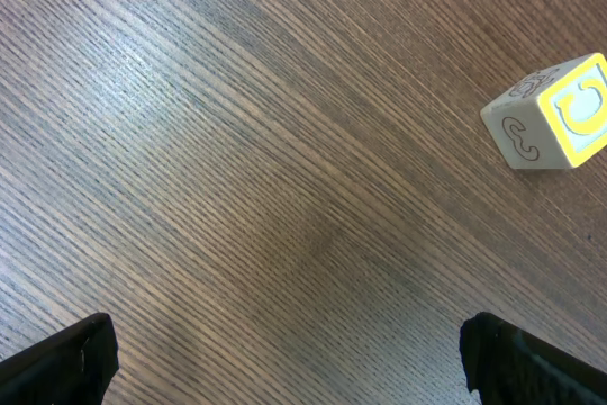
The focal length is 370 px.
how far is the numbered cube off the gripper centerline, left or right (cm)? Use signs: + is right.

9.3

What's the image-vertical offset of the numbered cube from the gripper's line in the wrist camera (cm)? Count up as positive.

4.4

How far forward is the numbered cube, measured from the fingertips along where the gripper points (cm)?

5.7

